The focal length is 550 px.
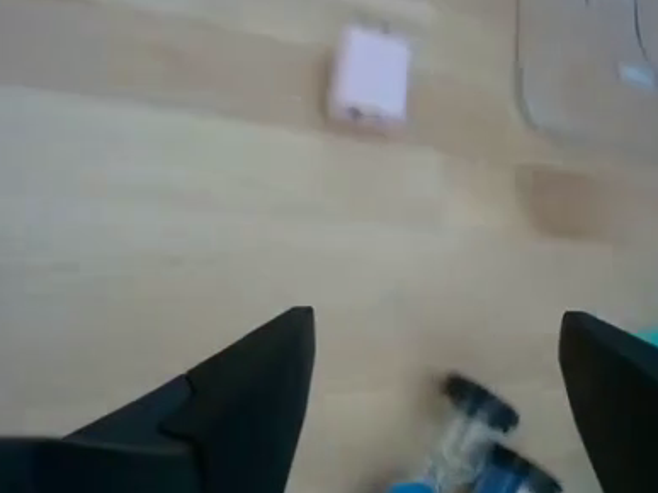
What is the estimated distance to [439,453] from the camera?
320 millimetres

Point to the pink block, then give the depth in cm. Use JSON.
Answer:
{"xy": [371, 77], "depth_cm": 29.1}

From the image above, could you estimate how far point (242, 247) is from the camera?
29.2 centimetres

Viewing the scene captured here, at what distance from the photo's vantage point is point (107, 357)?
10.57 inches

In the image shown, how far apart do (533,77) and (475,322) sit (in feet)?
0.563

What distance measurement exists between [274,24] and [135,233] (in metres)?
0.135

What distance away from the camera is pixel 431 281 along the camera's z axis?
32.5 cm

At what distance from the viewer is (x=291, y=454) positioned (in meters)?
0.094

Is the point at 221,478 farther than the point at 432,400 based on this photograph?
No

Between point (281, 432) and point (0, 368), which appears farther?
point (0, 368)

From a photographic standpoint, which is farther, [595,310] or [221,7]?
[595,310]

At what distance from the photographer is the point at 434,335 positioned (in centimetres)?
32.4

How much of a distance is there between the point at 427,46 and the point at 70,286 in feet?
0.786

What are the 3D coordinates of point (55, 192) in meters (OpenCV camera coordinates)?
(-0.125, -0.025, 0.266)

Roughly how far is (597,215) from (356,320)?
19.6 cm

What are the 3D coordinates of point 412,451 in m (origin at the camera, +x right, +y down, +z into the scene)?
(0.048, 0.118, 0.314)

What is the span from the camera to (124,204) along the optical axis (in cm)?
27.5

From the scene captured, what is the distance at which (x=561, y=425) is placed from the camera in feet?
1.148
